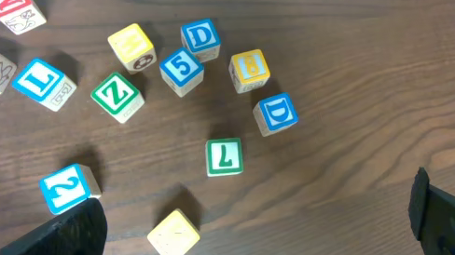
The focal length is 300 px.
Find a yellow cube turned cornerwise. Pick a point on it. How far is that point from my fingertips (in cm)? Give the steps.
Where the fingertips would meet: pixel (251, 220), depth ≈ 9.5 cm
Yellow cube turned cornerwise: pixel (172, 236), depth ≈ 23.9 cm
Forward = object depth − fingertip depth = 23.9 − 9.5 = 14.4 cm
Right of the fingertips ≈ -6.2 cm
Down from the fingertips ≈ 6.6 cm
Straight-line distance = √(forward² + right² + down²) = √(14.4² + (-6.2)² + 6.6²) = 17.0 cm
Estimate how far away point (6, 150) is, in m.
0.26
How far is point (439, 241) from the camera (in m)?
0.08
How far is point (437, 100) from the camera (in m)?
0.36
